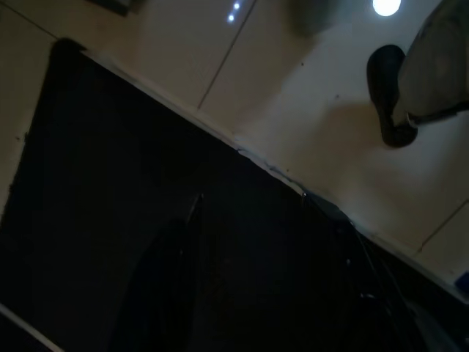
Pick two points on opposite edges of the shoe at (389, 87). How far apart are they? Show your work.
True span ≈ 19.1 cm
Endpoints: (382, 46), (399, 147)
Span in pixels = sqrt((399 - 382)^2 + (147 - 46)^2) = 102 px
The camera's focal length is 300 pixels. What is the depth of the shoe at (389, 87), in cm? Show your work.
Distance = focal length * true span / span in pixels = 300 * 19.1 / 102 = 56.2 cm
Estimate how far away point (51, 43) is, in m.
0.716
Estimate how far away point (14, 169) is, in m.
0.846
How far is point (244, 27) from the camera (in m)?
0.588
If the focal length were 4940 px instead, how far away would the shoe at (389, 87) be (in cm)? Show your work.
Distance = focal length * true span / span in pixels = 4940 * 19.1 / 102 = 925.0 cm
